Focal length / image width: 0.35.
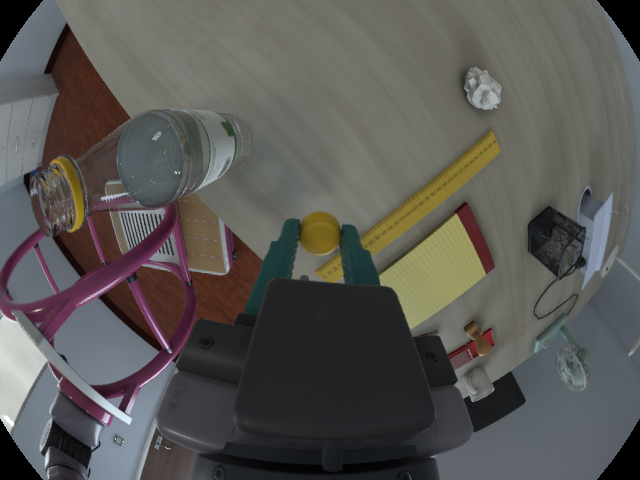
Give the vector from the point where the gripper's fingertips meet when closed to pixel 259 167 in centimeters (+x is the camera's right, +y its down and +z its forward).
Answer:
(-6.9, -7.6, 6.6)

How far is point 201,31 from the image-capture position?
149 mm

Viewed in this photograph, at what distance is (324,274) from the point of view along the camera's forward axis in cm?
30.0

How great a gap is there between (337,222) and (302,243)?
0.098 feet

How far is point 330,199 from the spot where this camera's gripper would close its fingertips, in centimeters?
9.4

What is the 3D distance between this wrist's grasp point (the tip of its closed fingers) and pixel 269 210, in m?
0.113

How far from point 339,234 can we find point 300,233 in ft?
0.091

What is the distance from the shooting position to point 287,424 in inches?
0.86

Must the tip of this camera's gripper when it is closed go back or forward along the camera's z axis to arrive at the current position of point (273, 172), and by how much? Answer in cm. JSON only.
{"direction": "forward", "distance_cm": 6.9}

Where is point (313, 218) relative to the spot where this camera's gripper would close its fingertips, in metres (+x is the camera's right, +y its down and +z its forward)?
(-0.005, -0.008, -0.015)

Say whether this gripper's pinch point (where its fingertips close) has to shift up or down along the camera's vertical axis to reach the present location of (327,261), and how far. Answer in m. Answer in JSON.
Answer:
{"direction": "down", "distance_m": 0.035}

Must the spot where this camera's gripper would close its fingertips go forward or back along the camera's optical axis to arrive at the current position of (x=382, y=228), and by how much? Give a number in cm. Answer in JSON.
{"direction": "forward", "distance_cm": 9.8}

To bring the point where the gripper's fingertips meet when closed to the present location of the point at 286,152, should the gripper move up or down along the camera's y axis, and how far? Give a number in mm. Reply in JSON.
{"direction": "up", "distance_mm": 89}

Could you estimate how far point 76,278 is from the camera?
47.54 inches

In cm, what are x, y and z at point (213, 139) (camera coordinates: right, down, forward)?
(-7.1, -6.7, 12.5)

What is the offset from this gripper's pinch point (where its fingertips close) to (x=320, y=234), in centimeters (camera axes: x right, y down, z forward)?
(0.0, 0.3, -1.2)

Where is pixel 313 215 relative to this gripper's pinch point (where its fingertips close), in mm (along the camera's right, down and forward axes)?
(-5, -11, -11)

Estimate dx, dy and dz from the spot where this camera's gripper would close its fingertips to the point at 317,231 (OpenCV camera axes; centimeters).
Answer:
(-0.2, 0.1, -1.3)

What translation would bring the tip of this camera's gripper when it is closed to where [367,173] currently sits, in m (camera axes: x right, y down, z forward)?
(0.054, -0.068, 0.069)

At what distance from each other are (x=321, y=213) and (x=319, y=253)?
3.0 centimetres
